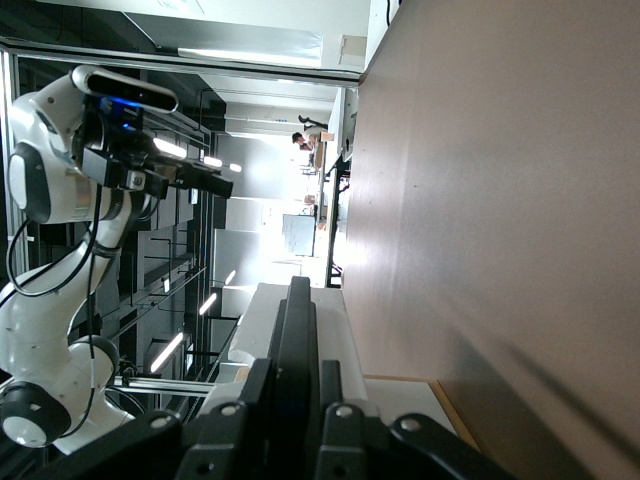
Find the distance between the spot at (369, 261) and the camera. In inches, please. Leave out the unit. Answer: 34.6
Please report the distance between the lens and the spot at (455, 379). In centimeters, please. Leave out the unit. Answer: 36.5
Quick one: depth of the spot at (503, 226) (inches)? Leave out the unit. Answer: 11.7
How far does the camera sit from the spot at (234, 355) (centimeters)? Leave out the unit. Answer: 22.4
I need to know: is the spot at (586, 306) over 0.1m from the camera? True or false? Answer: true
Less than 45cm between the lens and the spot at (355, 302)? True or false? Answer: false
